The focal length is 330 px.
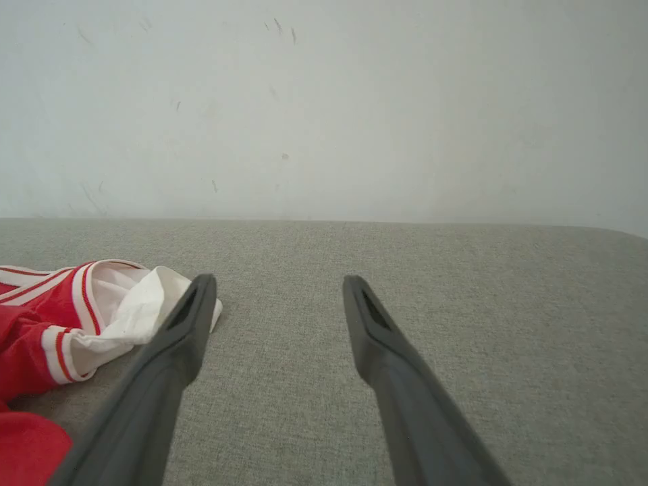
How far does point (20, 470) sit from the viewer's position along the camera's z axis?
0.14 m

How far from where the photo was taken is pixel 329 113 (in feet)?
1.50

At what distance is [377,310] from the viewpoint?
3.69 inches

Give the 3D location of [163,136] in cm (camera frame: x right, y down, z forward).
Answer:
(-25.4, -16.9, 49.7)

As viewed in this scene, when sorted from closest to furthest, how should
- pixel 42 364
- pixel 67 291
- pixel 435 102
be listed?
pixel 42 364
pixel 67 291
pixel 435 102

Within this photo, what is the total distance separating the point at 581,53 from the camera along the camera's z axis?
39.1cm

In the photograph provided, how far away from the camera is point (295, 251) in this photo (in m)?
0.34

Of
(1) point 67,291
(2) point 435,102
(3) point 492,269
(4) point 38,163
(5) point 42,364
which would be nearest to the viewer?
(5) point 42,364

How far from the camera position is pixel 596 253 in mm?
362

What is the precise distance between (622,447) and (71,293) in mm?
352

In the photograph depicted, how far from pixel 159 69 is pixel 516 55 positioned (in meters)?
0.45

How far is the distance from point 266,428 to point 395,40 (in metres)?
0.42

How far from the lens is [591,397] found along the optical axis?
21.2cm

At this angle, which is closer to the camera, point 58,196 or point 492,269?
point 492,269

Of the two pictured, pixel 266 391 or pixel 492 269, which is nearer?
pixel 266 391

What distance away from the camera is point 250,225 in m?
0.41

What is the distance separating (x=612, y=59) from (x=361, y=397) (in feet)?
1.50

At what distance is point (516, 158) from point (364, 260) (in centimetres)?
28.5

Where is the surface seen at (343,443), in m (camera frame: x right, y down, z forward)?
(0.010, 0.108, 0.182)

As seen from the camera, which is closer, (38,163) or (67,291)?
(67,291)

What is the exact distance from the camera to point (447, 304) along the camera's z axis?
276 millimetres

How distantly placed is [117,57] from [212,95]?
0.15m

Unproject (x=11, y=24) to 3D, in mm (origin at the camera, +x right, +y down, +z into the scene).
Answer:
(-460, -326, 418)
